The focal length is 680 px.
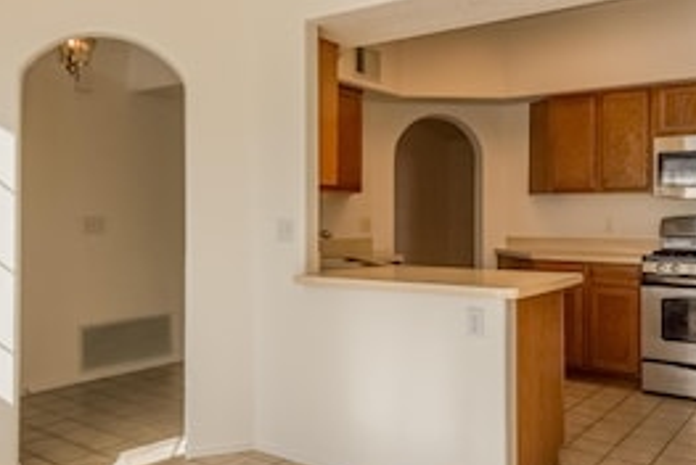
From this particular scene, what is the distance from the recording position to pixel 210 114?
12.1 feet

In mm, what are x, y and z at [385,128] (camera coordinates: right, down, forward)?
(344, -941, 6092)

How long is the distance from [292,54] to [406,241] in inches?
189

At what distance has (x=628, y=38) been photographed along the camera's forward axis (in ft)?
17.3

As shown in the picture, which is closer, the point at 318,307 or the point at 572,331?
the point at 318,307

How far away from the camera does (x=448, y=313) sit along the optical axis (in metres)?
3.04

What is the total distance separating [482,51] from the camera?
5.78m

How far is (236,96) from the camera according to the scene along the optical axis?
372cm

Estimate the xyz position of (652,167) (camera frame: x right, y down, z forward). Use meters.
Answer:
(2.33, -0.50, 5.13)

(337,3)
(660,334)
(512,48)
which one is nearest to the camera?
(337,3)

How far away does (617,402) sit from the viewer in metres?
4.67

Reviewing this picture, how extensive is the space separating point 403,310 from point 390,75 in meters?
2.84

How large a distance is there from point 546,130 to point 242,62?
3.02m

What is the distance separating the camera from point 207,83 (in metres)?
3.69

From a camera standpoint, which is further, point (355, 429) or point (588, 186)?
point (588, 186)

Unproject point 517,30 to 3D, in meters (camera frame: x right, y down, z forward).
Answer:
(1.46, -1.74, 5.80)

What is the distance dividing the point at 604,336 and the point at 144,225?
12.6 ft

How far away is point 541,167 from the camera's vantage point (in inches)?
230

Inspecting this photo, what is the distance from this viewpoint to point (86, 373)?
5.51 meters

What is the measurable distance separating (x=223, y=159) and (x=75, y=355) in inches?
104

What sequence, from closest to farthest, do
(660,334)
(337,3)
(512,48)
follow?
(337,3) < (660,334) < (512,48)

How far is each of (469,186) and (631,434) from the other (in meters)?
4.34

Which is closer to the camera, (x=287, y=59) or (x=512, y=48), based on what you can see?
(x=287, y=59)
